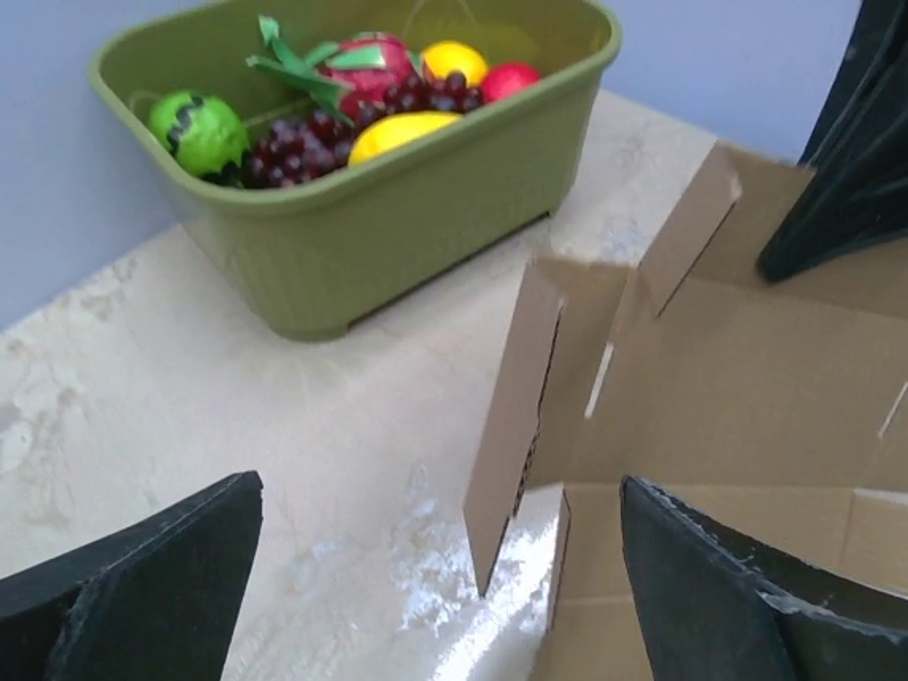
Query: Swinging the camera right or left: which one points it more away from the plain brown cardboard paper box seen at (x=802, y=397)?
Result: left
Query: Which side of the frame should the arm head for if it wants to avoid the plain brown cardboard paper box seen at (x=802, y=397): right or left?
Result: left
